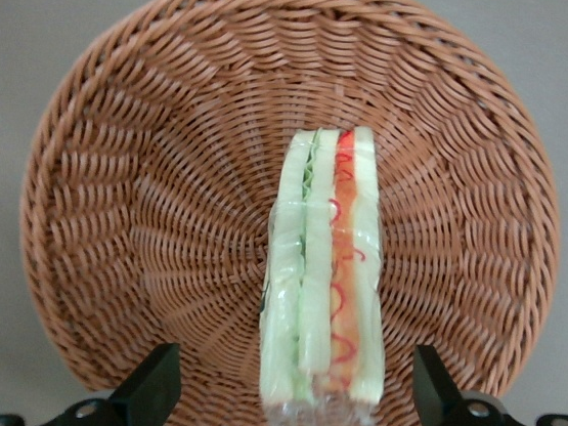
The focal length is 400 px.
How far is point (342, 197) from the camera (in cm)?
19.2
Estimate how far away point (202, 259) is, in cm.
26.0
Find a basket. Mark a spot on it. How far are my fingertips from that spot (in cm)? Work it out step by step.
Where the fingertips would meet: at (299, 350), depth ≈ 16.3 cm
Basket: at (166, 130), depth ≈ 24.6 cm
Ahead = object depth − fingertip depth = 24.6 − 16.3 = 8.3 cm
Right of the fingertips ≈ -8.9 cm
Down from the fingertips ≈ -11.0 cm
Total distance = √(ahead² + right² + down²) = √(8.3² + (-8.9)² + (-11.0)²) = 16.4 cm
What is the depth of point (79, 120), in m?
0.208
